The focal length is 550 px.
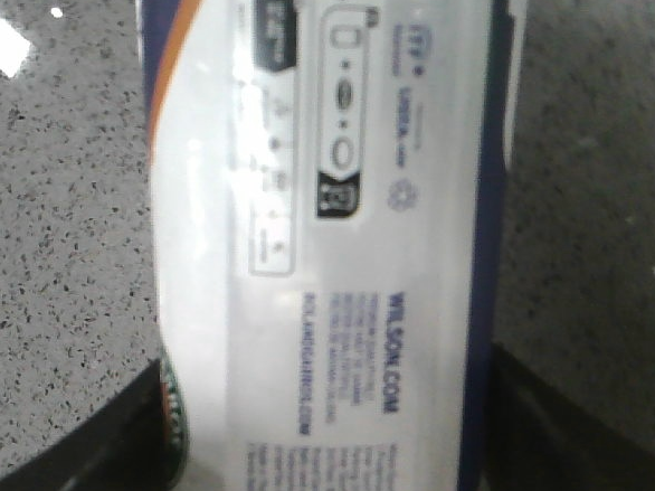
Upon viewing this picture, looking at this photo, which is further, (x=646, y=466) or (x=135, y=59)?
(x=135, y=59)

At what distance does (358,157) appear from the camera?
0.08m

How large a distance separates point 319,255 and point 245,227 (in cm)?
1.1

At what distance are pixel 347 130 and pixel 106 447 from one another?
2.18 inches

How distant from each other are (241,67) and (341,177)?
0.02m

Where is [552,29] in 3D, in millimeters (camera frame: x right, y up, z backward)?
(77, 74, -191)

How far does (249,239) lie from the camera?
78 mm

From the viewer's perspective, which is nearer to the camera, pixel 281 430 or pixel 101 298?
pixel 281 430

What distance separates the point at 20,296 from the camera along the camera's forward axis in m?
0.23

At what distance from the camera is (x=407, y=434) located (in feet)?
0.27

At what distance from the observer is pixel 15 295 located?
23.5 centimetres

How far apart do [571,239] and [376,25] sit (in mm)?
142

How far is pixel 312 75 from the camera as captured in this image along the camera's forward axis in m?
0.07

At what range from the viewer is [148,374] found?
9.7 cm

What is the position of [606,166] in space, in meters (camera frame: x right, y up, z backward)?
(0.094, 0.027, -0.189)

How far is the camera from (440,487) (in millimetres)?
68

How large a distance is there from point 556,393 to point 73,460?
0.241ft

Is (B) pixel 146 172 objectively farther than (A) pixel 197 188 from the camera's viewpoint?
Yes

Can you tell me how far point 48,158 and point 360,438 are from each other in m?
0.20

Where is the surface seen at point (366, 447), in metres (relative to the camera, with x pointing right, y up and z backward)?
(0.006, -0.030, -0.082)

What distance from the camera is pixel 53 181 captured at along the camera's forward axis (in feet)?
0.75
